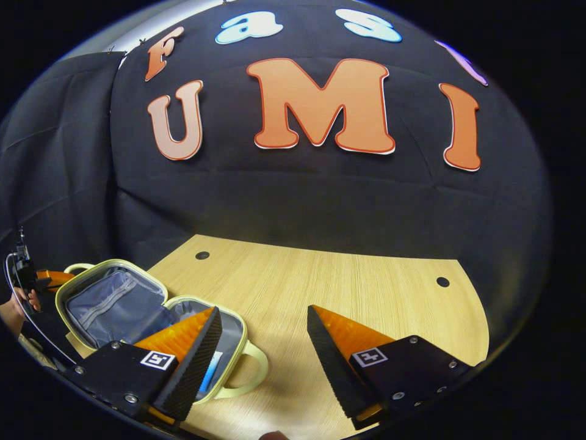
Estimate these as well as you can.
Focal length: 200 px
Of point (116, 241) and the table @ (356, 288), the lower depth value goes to the table @ (356, 288).
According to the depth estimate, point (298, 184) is 0.54 metres from the camera.
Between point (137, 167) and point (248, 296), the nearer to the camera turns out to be point (248, 296).
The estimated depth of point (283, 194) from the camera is 0.57 metres.
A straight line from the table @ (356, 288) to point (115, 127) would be 1.24 metres long.
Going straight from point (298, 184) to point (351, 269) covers 0.33 metres.
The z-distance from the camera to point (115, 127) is 0.53 metres.
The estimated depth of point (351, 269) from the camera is 0.57 metres.
